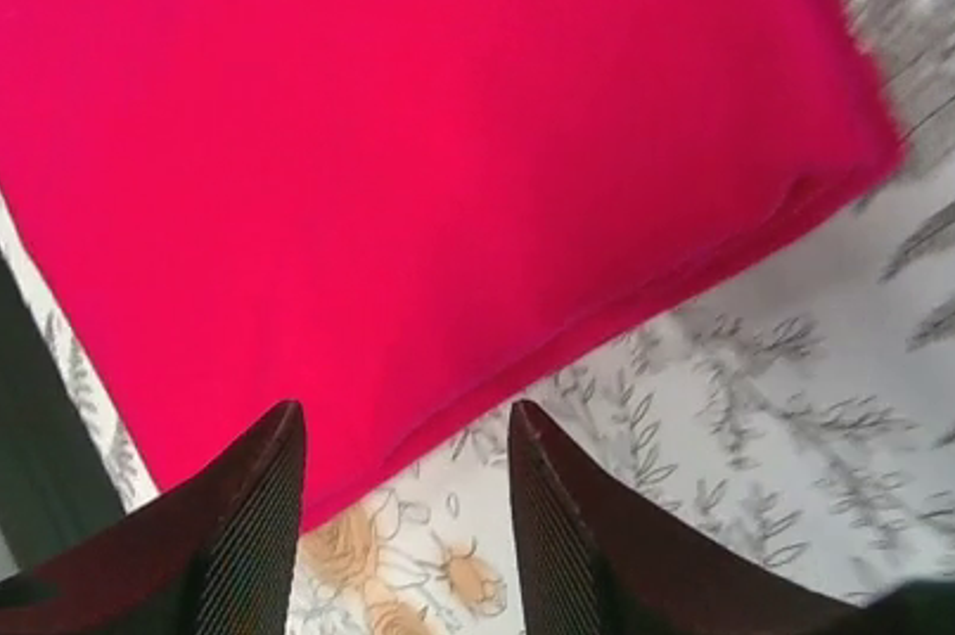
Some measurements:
The horizontal direction the floral cloth at pixel [930, 394] must move in the image to reach the red cloth at pixel [377, 62] is left.
In image terms, the vertical direction the floral cloth at pixel [930, 394] must move to reach the red cloth at pixel [377, 62] is up.
